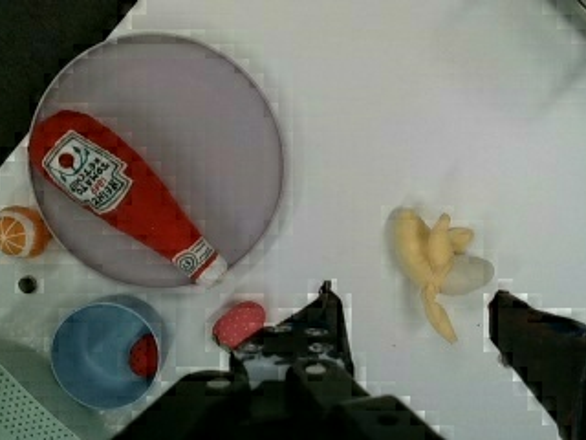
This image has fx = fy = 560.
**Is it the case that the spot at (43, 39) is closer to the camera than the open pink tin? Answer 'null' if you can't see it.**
null

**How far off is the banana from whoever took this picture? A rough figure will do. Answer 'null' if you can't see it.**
55 cm

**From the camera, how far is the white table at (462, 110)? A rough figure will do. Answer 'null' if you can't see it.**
57 cm

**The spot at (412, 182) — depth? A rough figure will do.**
57 cm

